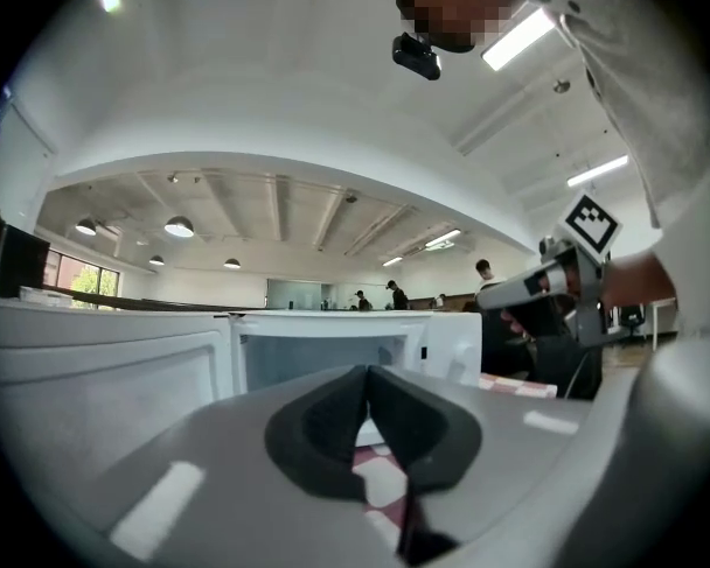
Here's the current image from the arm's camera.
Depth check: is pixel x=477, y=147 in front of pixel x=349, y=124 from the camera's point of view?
No.
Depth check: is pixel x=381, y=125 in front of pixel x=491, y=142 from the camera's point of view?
Yes.
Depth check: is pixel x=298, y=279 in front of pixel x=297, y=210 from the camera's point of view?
No.
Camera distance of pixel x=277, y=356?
0.46 meters.
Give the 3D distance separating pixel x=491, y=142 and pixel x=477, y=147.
0.38 meters.
